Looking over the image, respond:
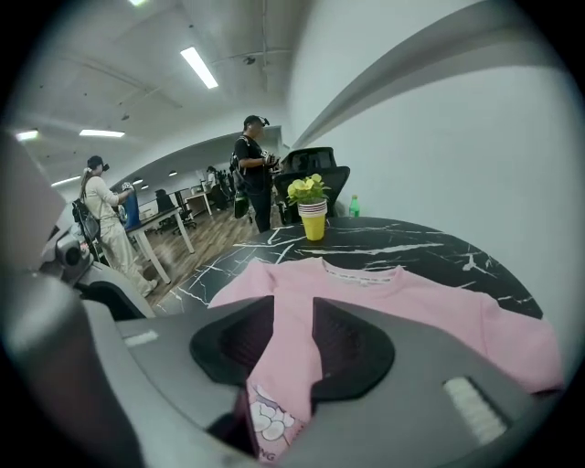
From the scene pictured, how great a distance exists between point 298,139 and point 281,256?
276.5 cm

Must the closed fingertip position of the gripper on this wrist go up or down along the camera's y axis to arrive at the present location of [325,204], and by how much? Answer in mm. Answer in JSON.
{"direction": "up", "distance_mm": 118}

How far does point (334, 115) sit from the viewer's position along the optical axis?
3.965ft

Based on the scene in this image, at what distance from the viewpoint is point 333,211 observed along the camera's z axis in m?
1.176

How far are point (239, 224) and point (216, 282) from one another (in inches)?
107.47

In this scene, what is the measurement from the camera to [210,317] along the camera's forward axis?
0.176 ft

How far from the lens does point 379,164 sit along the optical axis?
2.796 ft

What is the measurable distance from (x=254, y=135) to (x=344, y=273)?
1.671m

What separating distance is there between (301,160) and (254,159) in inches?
29.13

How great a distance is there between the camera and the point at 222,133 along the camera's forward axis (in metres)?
2.918

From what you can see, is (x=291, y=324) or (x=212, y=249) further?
(x=212, y=249)

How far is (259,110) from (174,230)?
374.0cm

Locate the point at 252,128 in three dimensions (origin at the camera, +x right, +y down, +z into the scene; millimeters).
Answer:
(-477, -1113, 1277)

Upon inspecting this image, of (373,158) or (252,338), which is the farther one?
(373,158)

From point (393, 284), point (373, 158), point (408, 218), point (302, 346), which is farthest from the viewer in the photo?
point (373, 158)

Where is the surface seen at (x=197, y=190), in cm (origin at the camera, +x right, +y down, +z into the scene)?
(-319.9, -128.2, 385.1)

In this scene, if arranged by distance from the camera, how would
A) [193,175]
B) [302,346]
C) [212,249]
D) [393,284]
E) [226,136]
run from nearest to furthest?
1. [302,346]
2. [393,284]
3. [212,249]
4. [226,136]
5. [193,175]

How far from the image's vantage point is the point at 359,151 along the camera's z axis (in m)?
1.036

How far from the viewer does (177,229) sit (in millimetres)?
2850

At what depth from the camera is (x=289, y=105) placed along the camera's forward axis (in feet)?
7.869

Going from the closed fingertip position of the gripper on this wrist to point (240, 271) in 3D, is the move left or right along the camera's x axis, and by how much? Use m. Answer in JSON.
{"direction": "left", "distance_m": 0.120}

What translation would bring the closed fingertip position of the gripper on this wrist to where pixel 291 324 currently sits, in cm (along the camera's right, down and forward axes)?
(0.0, 7.5, 5.8)

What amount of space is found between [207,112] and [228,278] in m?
4.438

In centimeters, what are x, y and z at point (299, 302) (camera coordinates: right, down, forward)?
(0.5, 10.6, 19.0)

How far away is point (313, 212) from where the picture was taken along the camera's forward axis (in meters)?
0.329

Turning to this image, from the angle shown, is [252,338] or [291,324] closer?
[252,338]

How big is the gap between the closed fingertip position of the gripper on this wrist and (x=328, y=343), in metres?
0.049
